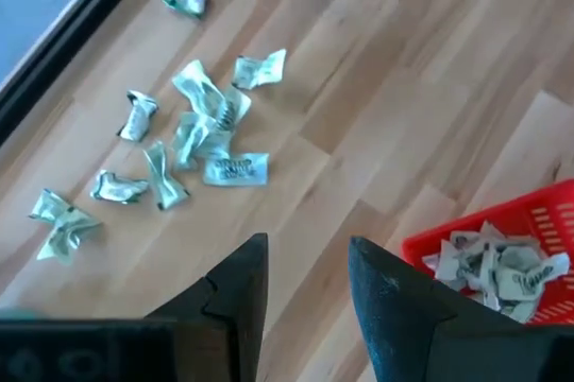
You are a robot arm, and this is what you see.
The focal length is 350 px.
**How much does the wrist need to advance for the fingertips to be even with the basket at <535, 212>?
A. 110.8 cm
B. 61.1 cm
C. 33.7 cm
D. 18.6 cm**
D. 18.6 cm

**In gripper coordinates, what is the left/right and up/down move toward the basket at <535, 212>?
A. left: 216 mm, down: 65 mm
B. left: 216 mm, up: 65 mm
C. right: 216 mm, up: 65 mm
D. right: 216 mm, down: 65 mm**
D. right: 216 mm, down: 65 mm

